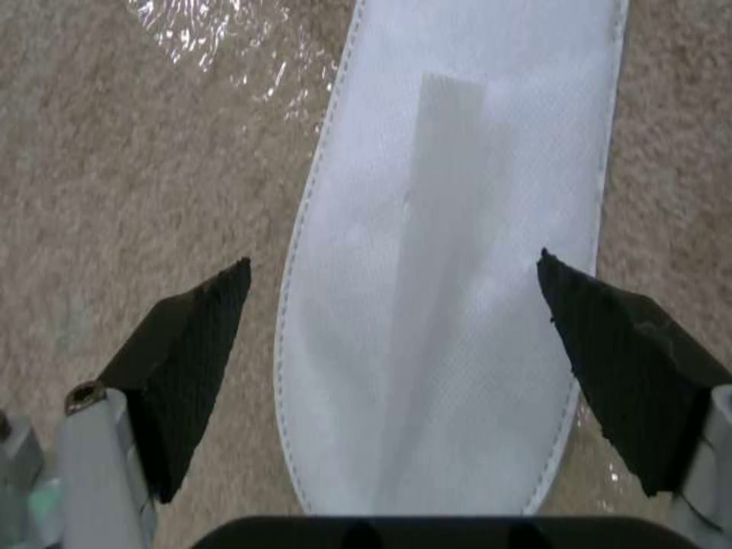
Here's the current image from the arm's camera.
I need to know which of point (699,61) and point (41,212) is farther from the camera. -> point (41,212)
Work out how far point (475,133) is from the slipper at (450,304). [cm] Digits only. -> 4.6
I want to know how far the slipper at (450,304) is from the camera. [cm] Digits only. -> 12.9
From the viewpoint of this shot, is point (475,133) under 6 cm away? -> No
